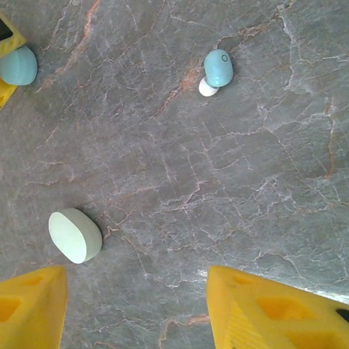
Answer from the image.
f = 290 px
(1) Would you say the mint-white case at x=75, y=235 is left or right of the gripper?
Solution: left
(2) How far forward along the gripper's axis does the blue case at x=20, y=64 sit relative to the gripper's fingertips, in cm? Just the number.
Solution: 23.4
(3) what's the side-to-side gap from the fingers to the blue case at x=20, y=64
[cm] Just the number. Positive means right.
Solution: -11.7
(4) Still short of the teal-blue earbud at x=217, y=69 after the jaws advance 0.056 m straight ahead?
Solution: Yes.
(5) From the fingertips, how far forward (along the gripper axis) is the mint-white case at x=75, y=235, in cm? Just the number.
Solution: 14.2
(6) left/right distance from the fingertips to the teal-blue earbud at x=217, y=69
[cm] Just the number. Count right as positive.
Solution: +4.8
